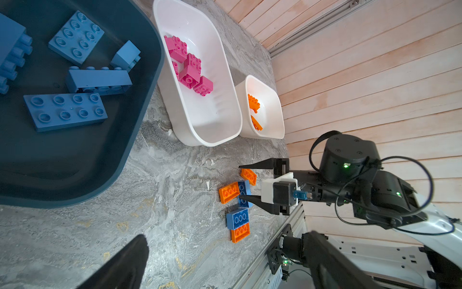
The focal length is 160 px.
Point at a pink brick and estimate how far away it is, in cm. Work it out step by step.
Pixel: (190, 77)
Endpoints: (183, 84), (195, 69)
Size in pixels = sqrt((195 - 183)^2 + (84 - 69)^2) = 19 px
Real size ≈ 3.8 cm
Distance = focal length * real size / size in pixels = 160 * 3.8 / 19 = 32.0 cm
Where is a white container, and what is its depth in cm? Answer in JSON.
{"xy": [206, 118], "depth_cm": 37.8}
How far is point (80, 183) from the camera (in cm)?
18.9
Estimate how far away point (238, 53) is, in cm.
55.0
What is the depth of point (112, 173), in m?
0.171
